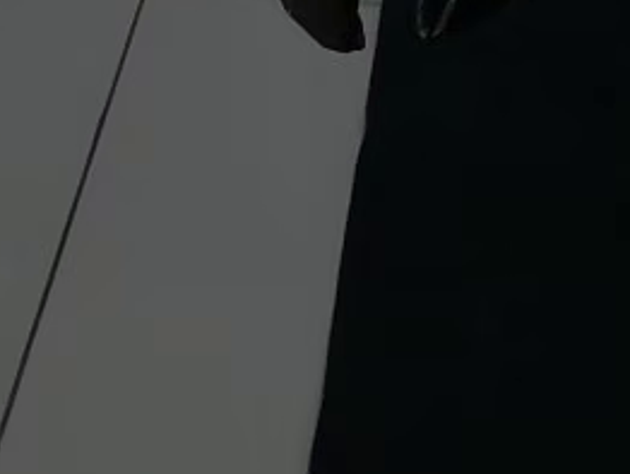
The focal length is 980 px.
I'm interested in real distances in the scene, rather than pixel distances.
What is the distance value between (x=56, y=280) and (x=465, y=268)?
0.740 ft

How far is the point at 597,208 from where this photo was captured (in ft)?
1.64

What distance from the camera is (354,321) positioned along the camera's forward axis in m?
0.49

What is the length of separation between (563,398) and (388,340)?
0.277ft

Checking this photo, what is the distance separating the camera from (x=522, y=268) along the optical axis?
48.8cm

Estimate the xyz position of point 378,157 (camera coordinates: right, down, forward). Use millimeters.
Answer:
(34, -43, 529)

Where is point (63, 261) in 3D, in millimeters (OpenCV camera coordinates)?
(-141, 13, 554)

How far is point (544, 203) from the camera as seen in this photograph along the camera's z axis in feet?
1.65

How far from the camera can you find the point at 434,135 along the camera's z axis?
52.9 cm

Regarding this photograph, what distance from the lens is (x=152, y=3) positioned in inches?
25.28

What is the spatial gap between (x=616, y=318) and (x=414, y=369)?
3.88 inches

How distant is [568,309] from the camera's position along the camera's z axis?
1.562ft

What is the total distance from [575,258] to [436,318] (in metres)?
0.08

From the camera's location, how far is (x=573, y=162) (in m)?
0.51

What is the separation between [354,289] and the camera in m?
0.49

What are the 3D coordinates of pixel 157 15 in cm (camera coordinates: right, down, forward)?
(-10.4, -14.6, 63.5)

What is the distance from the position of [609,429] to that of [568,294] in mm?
65

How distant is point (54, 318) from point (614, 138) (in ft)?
1.03
